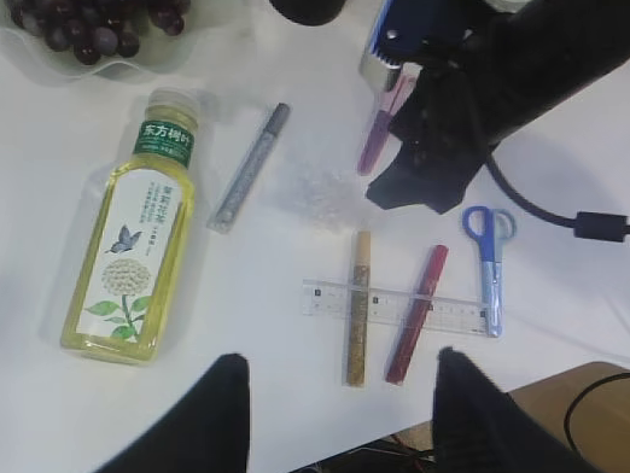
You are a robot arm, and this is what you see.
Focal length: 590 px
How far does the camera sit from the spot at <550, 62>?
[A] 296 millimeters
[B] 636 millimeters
A

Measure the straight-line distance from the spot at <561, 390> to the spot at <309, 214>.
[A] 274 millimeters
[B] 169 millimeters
A

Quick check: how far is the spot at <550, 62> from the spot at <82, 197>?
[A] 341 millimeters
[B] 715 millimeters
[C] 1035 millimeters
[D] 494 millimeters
A

